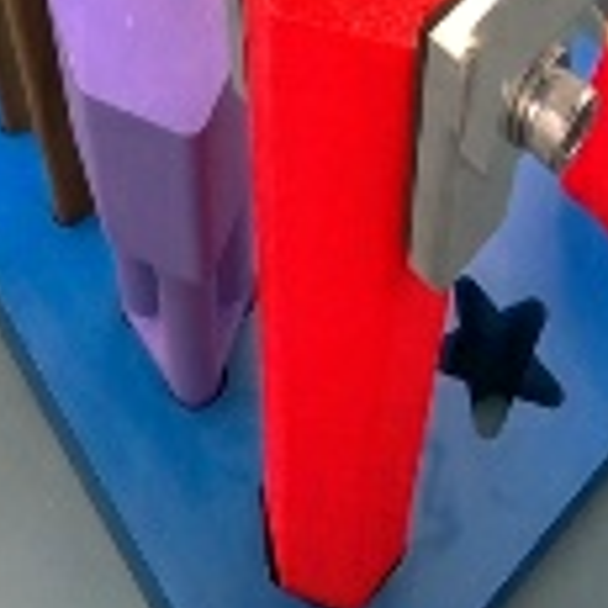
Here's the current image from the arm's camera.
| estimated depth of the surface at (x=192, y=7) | 182 millimeters |
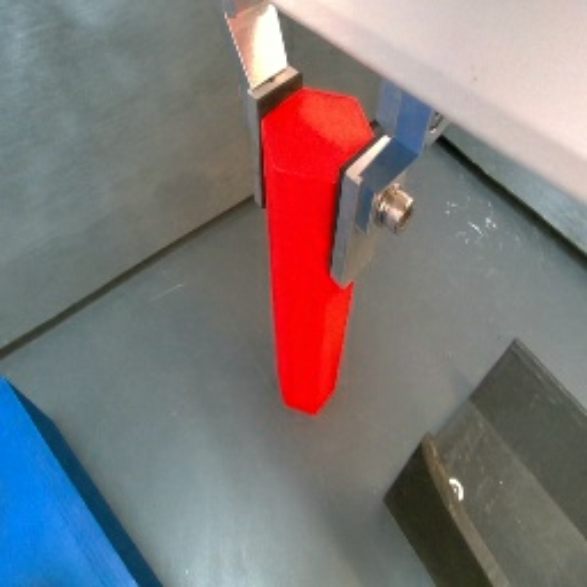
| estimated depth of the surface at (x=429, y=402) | 240 millimeters |
